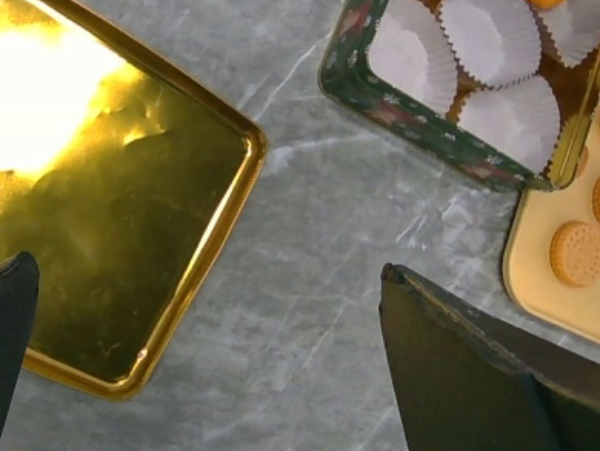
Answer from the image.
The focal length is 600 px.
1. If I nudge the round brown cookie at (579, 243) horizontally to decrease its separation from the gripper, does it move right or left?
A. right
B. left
B.
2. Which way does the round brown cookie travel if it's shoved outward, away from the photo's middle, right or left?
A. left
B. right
B.
